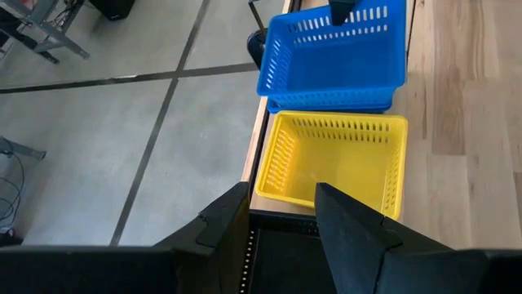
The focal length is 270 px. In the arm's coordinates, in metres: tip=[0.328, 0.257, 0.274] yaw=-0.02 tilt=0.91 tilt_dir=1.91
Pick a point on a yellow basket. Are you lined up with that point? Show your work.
Yellow basket: at (341, 149)
Where the gripper would land if it went straight down: (362, 258)
Gap right in the image: about -0.002 m
Gap up in the image: about 0.137 m
Image right, in the arm's axes = (cos(yaw), sin(yaw)) = (cos(-0.02), sin(-0.02)) = (1.000, -0.020)
Image up, in the arm's axes = (-sin(yaw), cos(yaw)) = (0.020, 1.000)
Move = gap right * image right + gap up * image up = -0.002 * (1.000, -0.020) + 0.137 * (0.020, 1.000) = (0.001, 0.137) m
New position = tip + move = (0.328, 0.257) + (0.001, 0.137) = (0.329, 0.394) m
Distance to move = sqrt(0.001^2 + 0.137^2) = 0.137 m
Lined up (within 0.02 m)? 0.137 >= 0.02, so no
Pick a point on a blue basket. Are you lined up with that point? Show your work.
Blue basket: at (334, 66)
Where the gripper would land if it went straight down: (362, 258)
Gap right in the image: about 0.009 m (as if seen from straight overhead; perspective puts the point's pixel left of the landing spot)
Gap up in the image: about 0.282 m
Image right, in the arm's axes = (cos(yaw), sin(yaw)) = (cos(-0.02), sin(-0.02)) = (1.000, -0.020)
Image up, in the arm's axes = (-sin(yaw), cos(yaw)) = (0.020, 1.000)
Move = gap right * image right + gap up * image up = 0.009 * (1.000, -0.020) + 0.282 * (0.020, 1.000) = (0.015, 0.282) m
New position = tip + move = (0.328, 0.257) + (0.015, 0.282) = (0.343, 0.539) m
Distance to move = sqrt(0.015^2 + 0.282^2) = 0.282 m
Lined up (within 0.02 m)? 0.282 >= 0.02, so no
